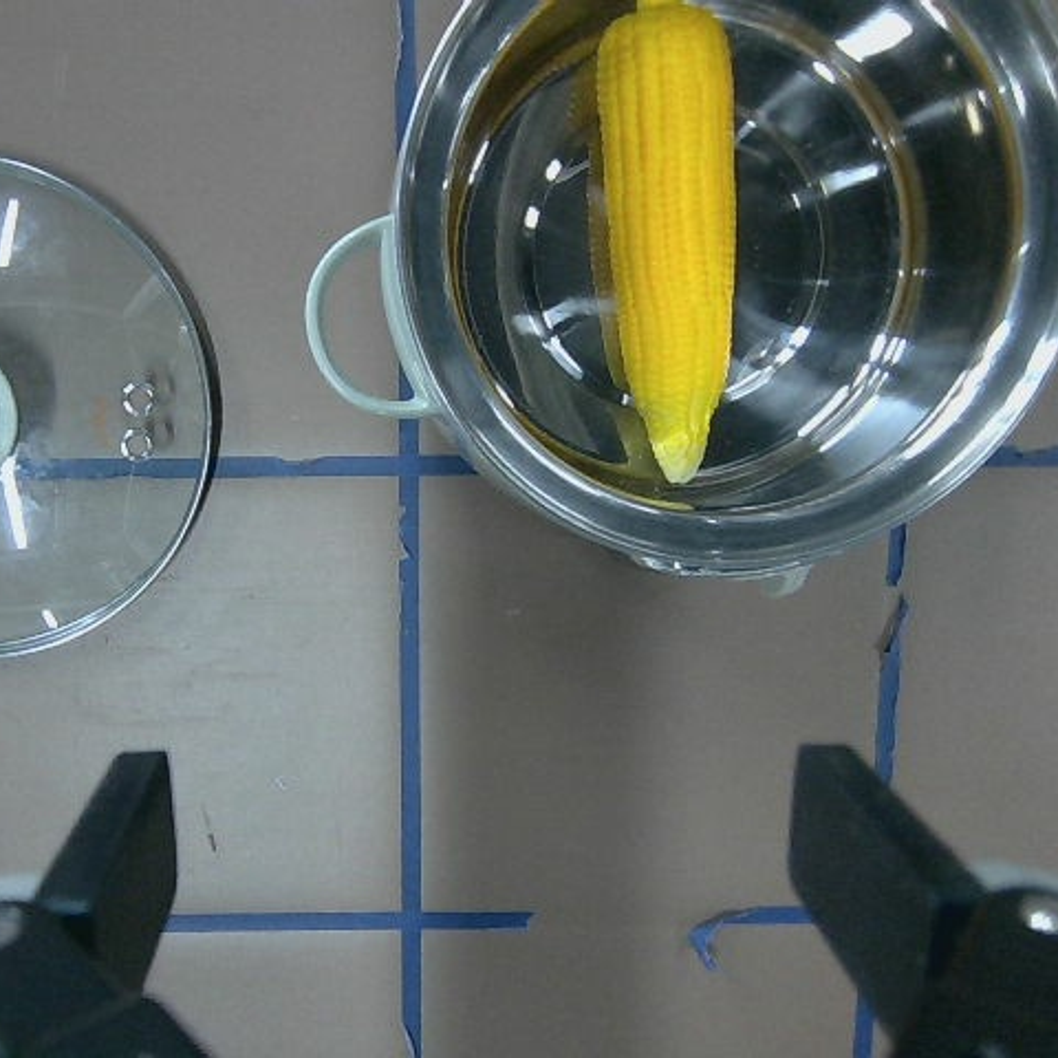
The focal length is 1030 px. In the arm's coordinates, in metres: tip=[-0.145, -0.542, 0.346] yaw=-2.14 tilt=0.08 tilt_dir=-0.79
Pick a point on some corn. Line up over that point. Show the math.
Corn: pixel (668, 221)
Where the gripper would land: (433, 516)
Error right in the picture ~ 0.089 m
Error up in the picture ~ 0.124 m
Picture right, in the arm's axes = (cos(yaw), sin(yaw)) = (cos(-2.14), sin(-2.14)) = (-0.539, -0.842)
Picture up, in the arm's axes = (-sin(yaw), cos(yaw)) = (0.842, -0.539)
Move = error right * picture right + error up * picture up = 0.089 * (-0.539, -0.842) + 0.124 * (0.842, -0.539) = (0.056, -0.142) m
New position = tip + move = (-0.145, -0.542) + (0.056, -0.142) = (-0.089, -0.684) m
Length of the move = sqrt(0.056**2 + (-0.142)**2) = 0.153 m
Lined up before moving (within 0.02 m)? 0.153 >= 0.02, so no
